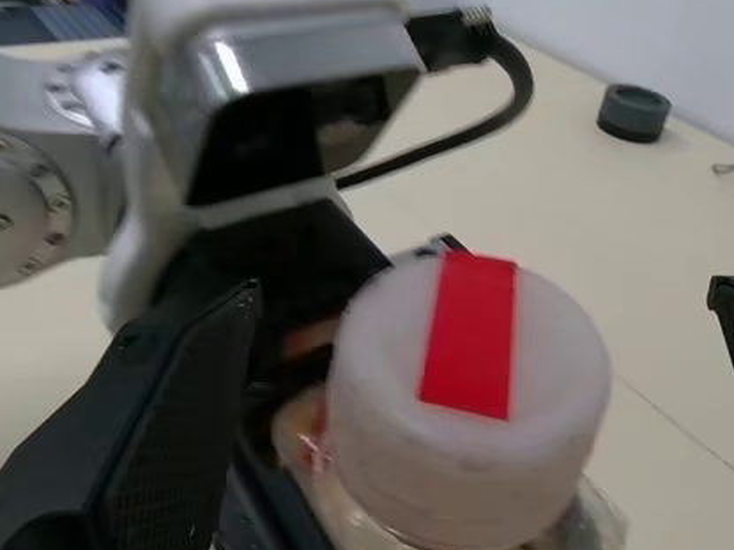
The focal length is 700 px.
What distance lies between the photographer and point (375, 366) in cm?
9.7

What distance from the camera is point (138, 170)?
145 mm

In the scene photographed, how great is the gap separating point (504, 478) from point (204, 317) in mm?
43

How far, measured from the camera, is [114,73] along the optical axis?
8.14 inches

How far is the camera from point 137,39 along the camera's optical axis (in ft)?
0.39

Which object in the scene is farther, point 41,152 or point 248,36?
point 41,152

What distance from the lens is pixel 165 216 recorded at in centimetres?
15.1

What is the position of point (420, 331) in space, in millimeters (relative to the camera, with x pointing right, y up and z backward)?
(8, -8, -100)

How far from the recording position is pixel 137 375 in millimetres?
73

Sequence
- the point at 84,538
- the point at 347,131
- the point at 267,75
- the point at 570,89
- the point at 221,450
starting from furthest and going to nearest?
the point at 570,89 → the point at 347,131 → the point at 267,75 → the point at 221,450 → the point at 84,538

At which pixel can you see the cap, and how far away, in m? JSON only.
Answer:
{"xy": [473, 359], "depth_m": 0.097}

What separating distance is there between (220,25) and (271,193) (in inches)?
2.09

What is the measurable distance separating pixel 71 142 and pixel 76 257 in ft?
0.14

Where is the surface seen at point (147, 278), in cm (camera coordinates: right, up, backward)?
(-5.0, -0.1, -16.6)

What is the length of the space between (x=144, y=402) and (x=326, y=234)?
0.10 m

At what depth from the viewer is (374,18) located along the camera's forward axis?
0.12m

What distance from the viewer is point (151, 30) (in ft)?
0.37

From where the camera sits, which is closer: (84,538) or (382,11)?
(84,538)
